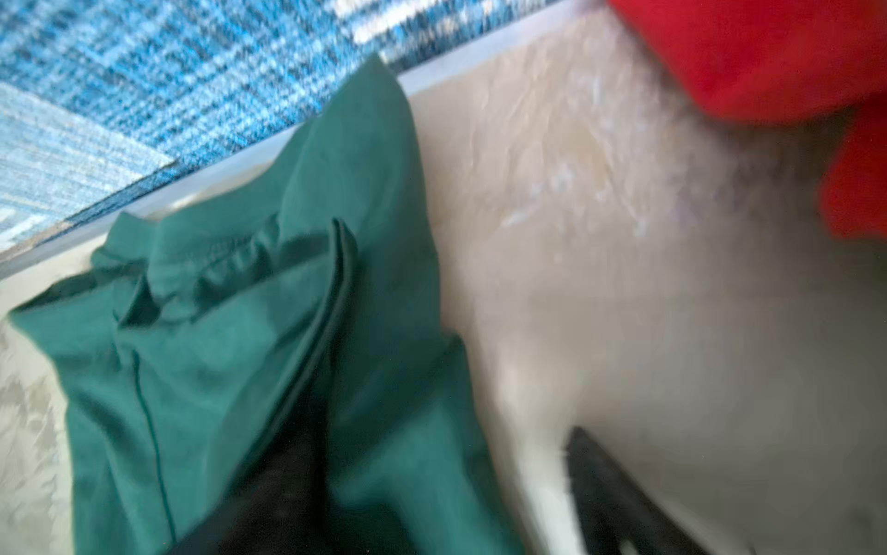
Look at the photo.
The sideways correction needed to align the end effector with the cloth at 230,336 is 7.2cm left.
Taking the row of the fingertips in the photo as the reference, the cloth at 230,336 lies above it.
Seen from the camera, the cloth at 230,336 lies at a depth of 11.1cm.
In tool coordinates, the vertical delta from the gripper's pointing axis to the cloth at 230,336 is 1.9cm up.
